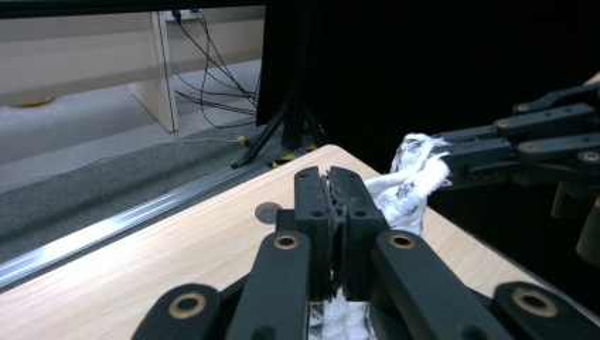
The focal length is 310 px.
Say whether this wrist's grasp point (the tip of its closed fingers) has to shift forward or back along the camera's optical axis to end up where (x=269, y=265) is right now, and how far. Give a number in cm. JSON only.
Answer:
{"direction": "back", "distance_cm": 5.1}

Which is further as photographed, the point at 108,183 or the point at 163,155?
the point at 163,155

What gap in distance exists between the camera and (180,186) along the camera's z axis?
4.517 feet

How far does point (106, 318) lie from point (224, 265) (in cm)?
14.5

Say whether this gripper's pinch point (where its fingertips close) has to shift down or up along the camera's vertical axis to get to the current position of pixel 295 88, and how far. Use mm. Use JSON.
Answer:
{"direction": "up", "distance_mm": 389}

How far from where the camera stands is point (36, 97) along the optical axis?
46.14 inches

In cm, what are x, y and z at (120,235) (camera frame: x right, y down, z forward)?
(-66.4, 24.3, 113.1)

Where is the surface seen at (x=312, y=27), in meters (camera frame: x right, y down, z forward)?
(0.048, -0.588, 1.263)

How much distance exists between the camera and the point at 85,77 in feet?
4.088

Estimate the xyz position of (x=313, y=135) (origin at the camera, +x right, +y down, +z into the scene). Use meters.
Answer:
(0.068, -0.180, 1.591)

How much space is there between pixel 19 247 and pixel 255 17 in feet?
4.487

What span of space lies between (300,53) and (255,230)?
1.035 metres

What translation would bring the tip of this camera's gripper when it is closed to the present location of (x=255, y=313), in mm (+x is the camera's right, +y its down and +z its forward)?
(-17, 16, -63)

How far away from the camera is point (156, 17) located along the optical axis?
1288mm

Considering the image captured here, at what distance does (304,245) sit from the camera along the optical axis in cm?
7.0

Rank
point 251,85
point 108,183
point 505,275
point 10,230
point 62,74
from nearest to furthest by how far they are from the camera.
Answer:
point 505,275 < point 10,230 < point 62,74 < point 108,183 < point 251,85

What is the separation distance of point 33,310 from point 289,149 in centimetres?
135.9

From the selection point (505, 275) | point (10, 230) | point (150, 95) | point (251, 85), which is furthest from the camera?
point (251, 85)

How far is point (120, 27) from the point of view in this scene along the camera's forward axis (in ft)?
4.052

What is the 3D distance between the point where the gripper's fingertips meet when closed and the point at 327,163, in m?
0.521

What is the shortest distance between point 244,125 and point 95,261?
1.459m

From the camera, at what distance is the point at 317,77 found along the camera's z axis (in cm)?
146.4

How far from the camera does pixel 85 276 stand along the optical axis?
0.387 metres

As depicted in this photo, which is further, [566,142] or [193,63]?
[193,63]

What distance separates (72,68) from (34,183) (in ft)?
1.649

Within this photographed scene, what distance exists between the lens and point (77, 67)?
120.6 centimetres

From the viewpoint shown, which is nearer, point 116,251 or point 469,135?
point 469,135
